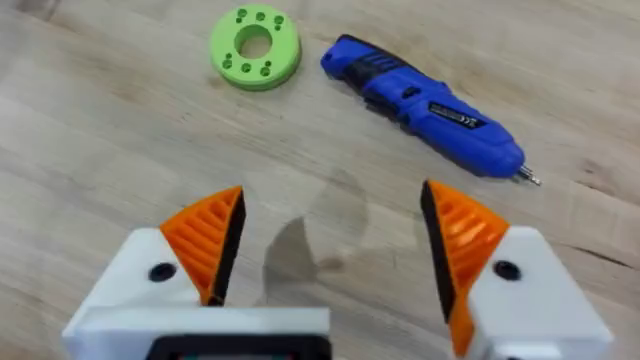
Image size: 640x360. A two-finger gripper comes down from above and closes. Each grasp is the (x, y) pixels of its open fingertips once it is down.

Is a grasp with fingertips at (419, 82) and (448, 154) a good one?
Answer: No

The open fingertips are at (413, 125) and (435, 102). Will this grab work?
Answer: No

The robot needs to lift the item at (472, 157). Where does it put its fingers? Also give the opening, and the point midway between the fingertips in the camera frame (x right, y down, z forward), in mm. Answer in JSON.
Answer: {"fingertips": [[392, 142], [442, 75]], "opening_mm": 85, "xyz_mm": [90, -64, 354]}

